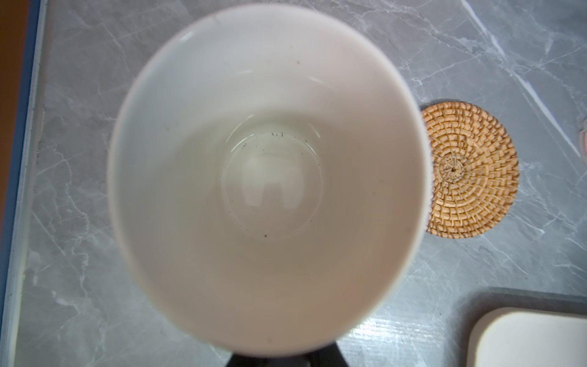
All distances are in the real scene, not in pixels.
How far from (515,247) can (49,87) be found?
0.418 meters

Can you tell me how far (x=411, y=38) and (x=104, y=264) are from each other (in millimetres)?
318

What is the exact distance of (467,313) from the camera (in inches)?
6.84

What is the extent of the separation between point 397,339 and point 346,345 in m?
0.044

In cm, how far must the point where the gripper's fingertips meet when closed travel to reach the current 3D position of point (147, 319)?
14.9

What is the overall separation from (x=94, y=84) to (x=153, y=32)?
0.065 meters

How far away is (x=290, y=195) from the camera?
142 mm

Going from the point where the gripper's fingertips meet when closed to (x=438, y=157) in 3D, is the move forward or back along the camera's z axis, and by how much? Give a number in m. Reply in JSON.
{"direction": "forward", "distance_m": 0.077}

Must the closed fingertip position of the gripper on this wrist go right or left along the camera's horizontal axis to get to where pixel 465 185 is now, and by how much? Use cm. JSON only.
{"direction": "right", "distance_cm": 15.1}

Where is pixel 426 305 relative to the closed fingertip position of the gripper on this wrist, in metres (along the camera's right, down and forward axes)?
(0.119, 0.048, 0.080)

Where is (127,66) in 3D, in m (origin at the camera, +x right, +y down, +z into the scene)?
(-0.136, -0.091, 0.176)

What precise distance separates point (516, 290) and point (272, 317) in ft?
0.751

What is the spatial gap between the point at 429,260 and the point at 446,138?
0.098 metres

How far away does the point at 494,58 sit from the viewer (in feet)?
0.592

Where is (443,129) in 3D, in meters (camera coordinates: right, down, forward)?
(0.133, -0.040, 0.173)

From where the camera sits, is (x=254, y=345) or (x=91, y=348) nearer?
(x=254, y=345)

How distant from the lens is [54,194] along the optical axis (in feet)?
0.567

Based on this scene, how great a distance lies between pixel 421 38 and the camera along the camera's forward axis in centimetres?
18.0

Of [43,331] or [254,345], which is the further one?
[43,331]

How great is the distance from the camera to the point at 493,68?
7.09 inches

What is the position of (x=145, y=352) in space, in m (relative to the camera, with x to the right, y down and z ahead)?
(-0.116, 0.134, 0.170)

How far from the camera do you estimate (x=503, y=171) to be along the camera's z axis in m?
0.172

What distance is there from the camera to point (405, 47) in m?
0.180

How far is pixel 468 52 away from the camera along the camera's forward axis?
0.180 m

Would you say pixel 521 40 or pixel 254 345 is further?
pixel 521 40
